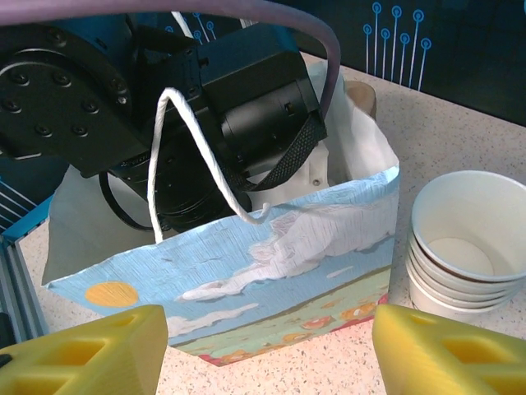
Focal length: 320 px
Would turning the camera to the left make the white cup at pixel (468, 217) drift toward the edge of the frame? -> yes
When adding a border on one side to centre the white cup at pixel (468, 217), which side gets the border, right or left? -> right
